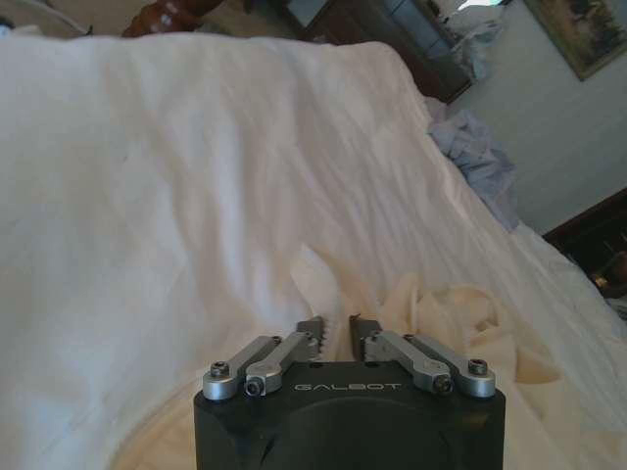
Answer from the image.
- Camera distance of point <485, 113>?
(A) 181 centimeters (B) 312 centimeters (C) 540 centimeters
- B
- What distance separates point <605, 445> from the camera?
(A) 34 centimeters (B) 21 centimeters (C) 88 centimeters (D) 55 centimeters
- D
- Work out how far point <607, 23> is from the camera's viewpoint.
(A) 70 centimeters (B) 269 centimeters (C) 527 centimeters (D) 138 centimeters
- B
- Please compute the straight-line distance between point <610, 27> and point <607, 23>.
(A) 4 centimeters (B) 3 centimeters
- A
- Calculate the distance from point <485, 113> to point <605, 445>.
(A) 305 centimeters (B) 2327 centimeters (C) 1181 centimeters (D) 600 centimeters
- A
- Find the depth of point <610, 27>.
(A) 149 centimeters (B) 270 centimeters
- B
